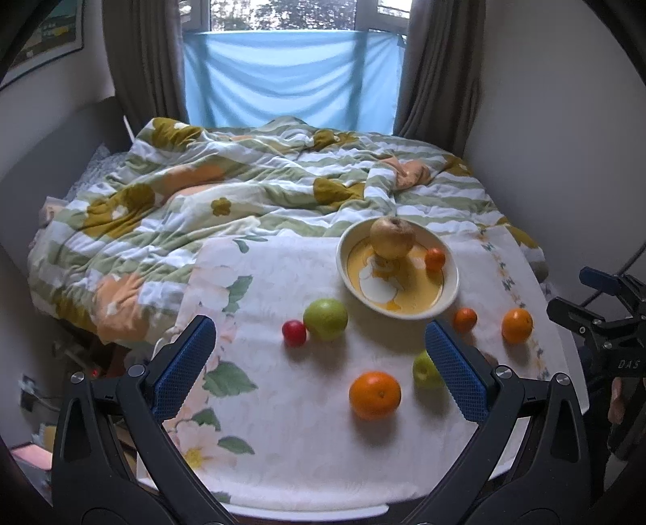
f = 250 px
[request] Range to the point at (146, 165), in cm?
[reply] The point at (146, 165) sits about 81.1 centimeters away.
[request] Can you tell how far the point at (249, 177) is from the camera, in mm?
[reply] Close to 865 millimeters.
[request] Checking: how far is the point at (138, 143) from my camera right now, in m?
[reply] 0.790 meters.
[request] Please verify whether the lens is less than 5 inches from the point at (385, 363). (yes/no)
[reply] no
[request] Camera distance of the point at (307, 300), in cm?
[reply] Looks like 34.6 centimeters.
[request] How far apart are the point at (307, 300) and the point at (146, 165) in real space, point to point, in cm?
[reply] Roughly 94.8 centimeters in a straight line.
